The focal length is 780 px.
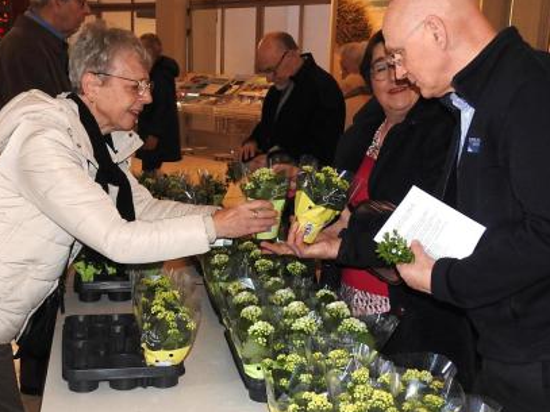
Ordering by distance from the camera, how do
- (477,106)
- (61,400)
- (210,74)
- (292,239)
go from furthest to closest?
1. (210,74)
2. (292,239)
3. (61,400)
4. (477,106)

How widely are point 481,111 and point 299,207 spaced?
0.74 m

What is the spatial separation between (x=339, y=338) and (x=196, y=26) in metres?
11.6

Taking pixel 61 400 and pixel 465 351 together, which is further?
pixel 465 351

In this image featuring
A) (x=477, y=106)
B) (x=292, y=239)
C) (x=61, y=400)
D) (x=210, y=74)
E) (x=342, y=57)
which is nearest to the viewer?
(x=477, y=106)

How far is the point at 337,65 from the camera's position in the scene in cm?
976

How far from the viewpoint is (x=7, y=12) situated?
1515 cm

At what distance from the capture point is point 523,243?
4.88ft

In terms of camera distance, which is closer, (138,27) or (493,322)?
(493,322)

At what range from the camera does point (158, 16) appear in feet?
42.4

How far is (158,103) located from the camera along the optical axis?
7247 mm

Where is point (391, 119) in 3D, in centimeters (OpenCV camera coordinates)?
(38, -28, 259)

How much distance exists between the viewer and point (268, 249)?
7.86 ft

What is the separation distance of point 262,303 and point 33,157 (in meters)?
0.76

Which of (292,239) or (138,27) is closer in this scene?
(292,239)

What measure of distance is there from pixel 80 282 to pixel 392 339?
1.14 metres

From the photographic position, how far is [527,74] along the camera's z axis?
153 cm

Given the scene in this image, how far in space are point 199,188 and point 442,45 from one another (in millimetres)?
2010

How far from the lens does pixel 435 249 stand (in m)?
1.64

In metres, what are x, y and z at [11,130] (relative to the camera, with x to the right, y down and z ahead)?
(-0.67, -0.19, 1.97)

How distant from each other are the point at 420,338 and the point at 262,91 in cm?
882

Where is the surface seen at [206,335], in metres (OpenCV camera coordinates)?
(-0.21, 0.39, 2.34)

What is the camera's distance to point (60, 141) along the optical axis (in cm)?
190
